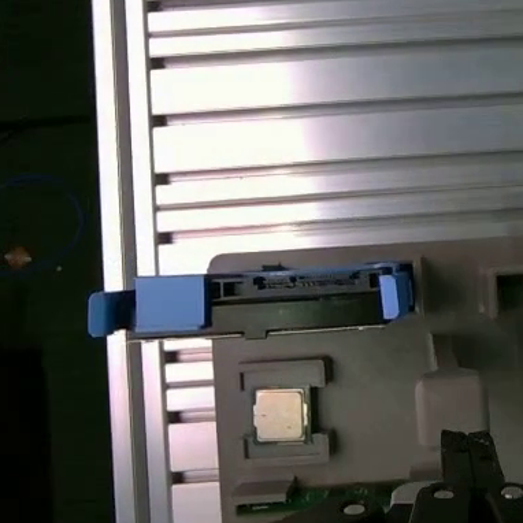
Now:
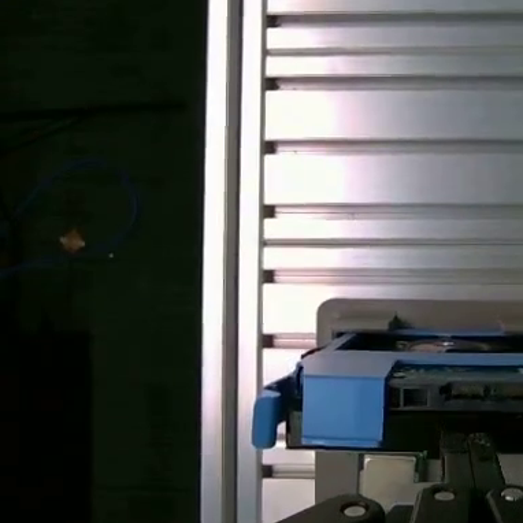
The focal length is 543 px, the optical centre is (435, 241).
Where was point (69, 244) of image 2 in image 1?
[14, 260]
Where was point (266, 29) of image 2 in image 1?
[147, 13]
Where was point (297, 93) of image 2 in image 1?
[182, 70]
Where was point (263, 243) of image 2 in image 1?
[156, 208]
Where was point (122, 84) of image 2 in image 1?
[59, 97]
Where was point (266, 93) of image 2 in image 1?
[151, 72]
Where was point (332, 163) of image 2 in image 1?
[216, 131]
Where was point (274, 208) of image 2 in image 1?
[166, 177]
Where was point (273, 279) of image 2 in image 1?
[167, 241]
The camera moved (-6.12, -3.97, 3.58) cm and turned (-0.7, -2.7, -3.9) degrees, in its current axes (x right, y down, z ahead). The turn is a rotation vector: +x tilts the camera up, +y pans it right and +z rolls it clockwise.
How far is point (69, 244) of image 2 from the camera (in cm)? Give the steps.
Same point in image 1: (14, 260)
Lens distortion: too large to triangulate
Estimated depth ≈ 113.5 cm
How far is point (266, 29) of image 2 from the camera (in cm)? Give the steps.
Same point in image 1: (147, 13)
Lens distortion: small
Corrected for the turn = (147, 13) rotated by (0.7, 2.7, 3.9) degrees = (193, -7)
Disparity in x = 193 − 266 = -73 px
Pixels from centre = 193 − 435 = -242 px
Depth = (focal length × move right − pixels from centre × move ahead) ÷ disparity = (543 × (-6.12) − (-242) × 3.58) ÷ (-73) = (-3323.16 − (-866.36)) ÷ (-73) = -2456.8 ÷ (-73) = 33.7 cm
